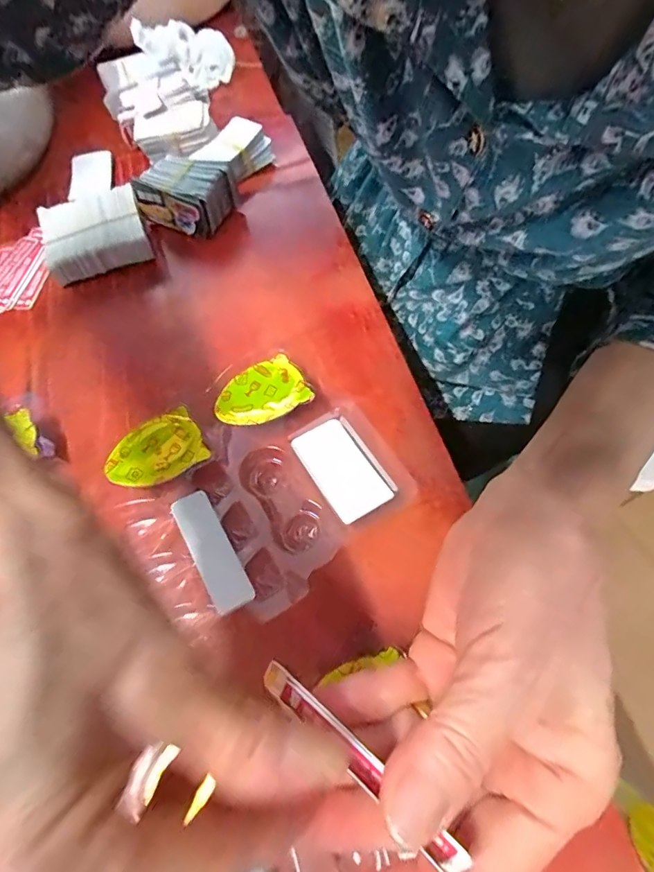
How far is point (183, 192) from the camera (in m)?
0.33
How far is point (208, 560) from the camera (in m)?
0.23
